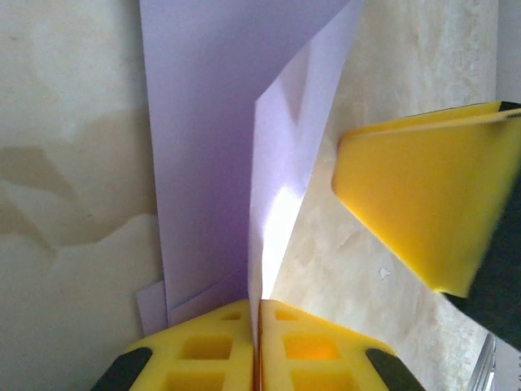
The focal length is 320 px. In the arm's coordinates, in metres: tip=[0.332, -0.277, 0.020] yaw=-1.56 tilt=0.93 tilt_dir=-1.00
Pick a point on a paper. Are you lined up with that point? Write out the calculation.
Paper: pixel (236, 150)
Going straight down, the gripper lands at: (239, 309)
Gap right in the image ≈ -0.004 m
Gap up in the image ≈ 0.048 m
Image right, in the arm's axes = (cos(yaw), sin(yaw)) = (cos(-1.56), sin(-1.56)) = (0.011, -1.000)
Image up, in the arm's axes = (-sin(yaw), cos(yaw)) = (1.000, 0.011)
Move = gap right * image right + gap up * image up = -0.004 * (0.011, -1.000) + 0.048 * (1.000, 0.011) = (0.048, 0.005) m
New position = tip + move = (0.332, -0.277) + (0.048, 0.005) = (0.380, -0.272) m
Length of the move = sqrt(0.048^2 + 0.005^2) = 0.048 m
Lined up (within 0.02 m)? 0.048 >= 0.02, so no
